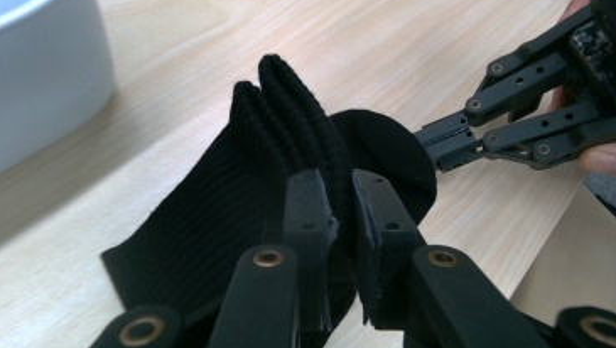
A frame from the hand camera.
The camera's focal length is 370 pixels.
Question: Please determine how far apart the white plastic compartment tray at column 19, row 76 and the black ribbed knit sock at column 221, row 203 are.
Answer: ~81mm

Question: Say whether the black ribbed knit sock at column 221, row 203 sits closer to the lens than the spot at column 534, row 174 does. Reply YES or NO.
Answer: YES.

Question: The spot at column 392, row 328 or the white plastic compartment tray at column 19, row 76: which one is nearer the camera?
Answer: I'd say the spot at column 392, row 328.

